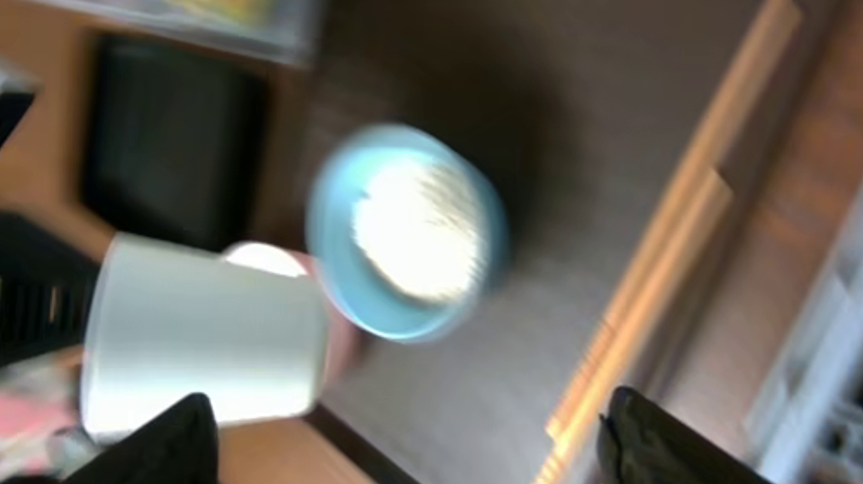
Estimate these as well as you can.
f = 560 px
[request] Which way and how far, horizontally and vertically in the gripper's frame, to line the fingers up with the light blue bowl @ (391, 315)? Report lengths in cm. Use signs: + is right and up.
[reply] [-0.6, -11.5]
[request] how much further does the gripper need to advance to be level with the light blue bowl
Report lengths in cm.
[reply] 21.8
